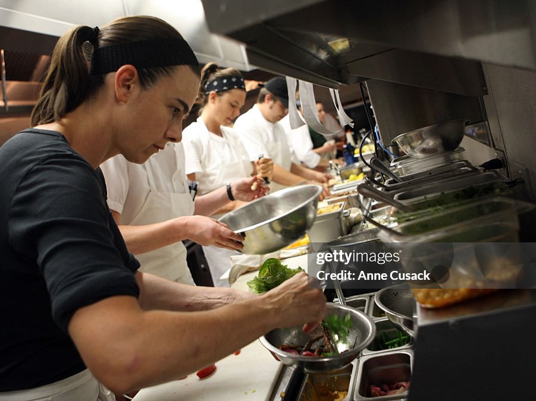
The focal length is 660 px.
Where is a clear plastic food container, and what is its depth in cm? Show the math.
Pixel: (461, 249)
Edge pixels: (403, 269), (533, 205)
Span in the image = sqrt((533 - 403)^2 + (269 - 205)^2) = 145 px
Real span: about 24.4 cm
Distance = focal length * real span / span in the image = 660 * 24.4 / 145 = 111.1 cm
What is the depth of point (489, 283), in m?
1.125
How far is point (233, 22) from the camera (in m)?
1.002
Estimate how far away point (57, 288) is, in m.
1.075
